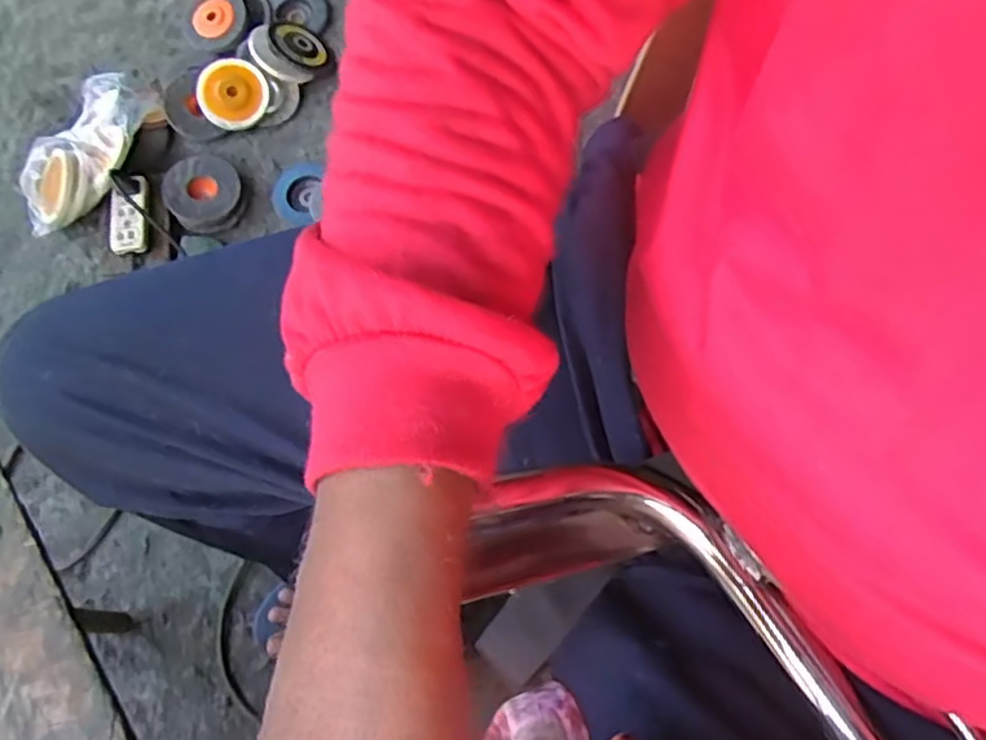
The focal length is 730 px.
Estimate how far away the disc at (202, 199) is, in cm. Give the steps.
Opposite edges: (161, 194), (244, 194)
Actual size ~ 10.9 cm
Size in the image = 244 - 161 = 83 px
Depth = focal length * actual size / size in the image = 730 * 10.9 / 83 = 95.9 cm
